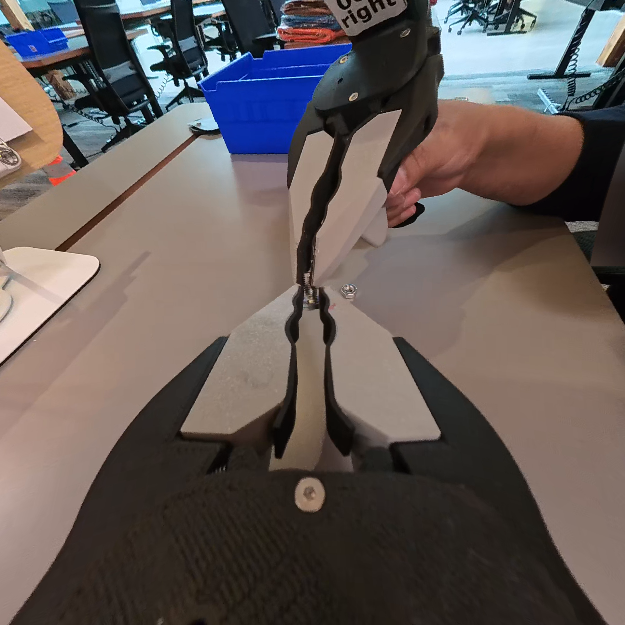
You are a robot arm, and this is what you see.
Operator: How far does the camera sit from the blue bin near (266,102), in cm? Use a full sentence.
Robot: Looking through the camera, the blue bin near (266,102) is about 38.8 centimeters away.
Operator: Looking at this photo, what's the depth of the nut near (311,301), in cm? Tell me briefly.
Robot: The nut near (311,301) sits 14.7 centimeters from the camera.
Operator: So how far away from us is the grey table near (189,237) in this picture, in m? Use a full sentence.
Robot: Measured from the camera, the grey table near (189,237) is 0.330 meters away.
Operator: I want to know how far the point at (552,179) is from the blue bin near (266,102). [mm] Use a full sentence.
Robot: Measured point to point, the point at (552,179) and the blue bin near (266,102) are 376 millimeters apart.
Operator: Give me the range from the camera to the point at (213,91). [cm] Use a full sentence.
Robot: The camera sees the point at (213,91) at a depth of 39.2 centimeters.
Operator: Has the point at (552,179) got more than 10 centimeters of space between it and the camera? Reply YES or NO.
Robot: YES
